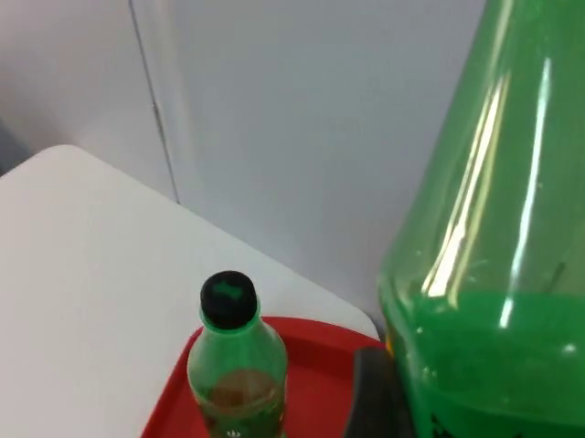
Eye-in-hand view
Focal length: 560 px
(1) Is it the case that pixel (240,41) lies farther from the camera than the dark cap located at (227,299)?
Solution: Yes.
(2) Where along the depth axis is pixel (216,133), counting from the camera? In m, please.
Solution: 0.520 metres.
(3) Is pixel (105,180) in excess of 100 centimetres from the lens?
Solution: No.
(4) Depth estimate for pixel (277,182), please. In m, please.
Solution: 0.508 metres.
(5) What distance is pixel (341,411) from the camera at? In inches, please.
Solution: 19.6 inches.
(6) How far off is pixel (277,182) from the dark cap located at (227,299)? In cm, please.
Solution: 23.6 centimetres.
